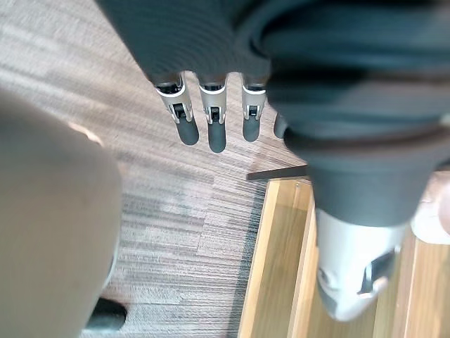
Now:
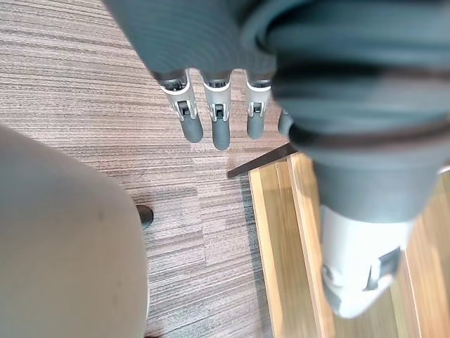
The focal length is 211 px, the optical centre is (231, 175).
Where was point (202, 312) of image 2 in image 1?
[175, 297]
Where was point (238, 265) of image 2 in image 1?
[225, 266]
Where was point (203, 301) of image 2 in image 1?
[180, 287]
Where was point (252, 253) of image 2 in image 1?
[242, 260]
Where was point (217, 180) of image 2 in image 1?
[236, 177]
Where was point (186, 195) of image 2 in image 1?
[203, 180]
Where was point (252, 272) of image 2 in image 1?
[236, 278]
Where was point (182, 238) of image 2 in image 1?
[184, 219]
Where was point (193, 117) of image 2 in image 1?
moved
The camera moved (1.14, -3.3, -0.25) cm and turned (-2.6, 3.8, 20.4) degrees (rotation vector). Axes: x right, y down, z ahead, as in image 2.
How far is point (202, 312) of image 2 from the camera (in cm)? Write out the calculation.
In image 1: (175, 297)
Lens distortion: small
Without the rotation = (175, 297) rotated by (2.6, -3.8, -20.4) degrees = (206, 300)
Parallax in y = 300 - 312 = -12 px
Pixels from centre = 300 - 175 = 125 px
Depth = (focal length · move down - pixels from centre · move ahead) / parallax = (211 · (-3.3) - 125 · (-0.25)) / (-12) = (-696.3 - (-31.25)) / (-12) = -665.05 / (-12) = 55.4 cm
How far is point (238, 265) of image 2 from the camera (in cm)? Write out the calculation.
In image 1: (225, 266)
Lens distortion: small
Without the rotation = (225, 266) rotated by (2.6, -3.8, -20.4) degrees = (241, 254)
Parallax in y = 254 - 265 = -11 px
Pixels from centre = 254 - 175 = 79 px
Depth = (focal length · move down - pixels from centre · move ahead) / parallax = (211 · (-3.3) - 79 · (-0.25)) / (-11) = (-696.3 - (-19.75)) / (-11) = -676.55 / (-11) = 61.5 cm
